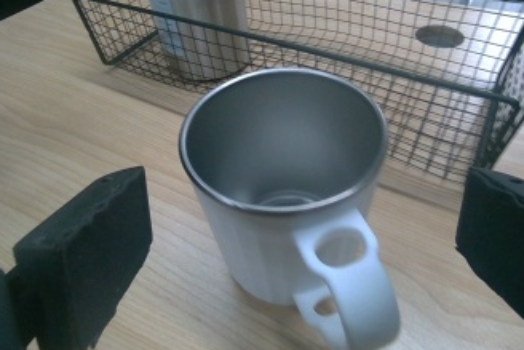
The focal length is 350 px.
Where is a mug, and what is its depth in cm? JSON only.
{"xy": [278, 210], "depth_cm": 11.8}
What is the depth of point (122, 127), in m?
0.310
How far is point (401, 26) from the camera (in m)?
0.398
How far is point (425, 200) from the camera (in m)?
0.237
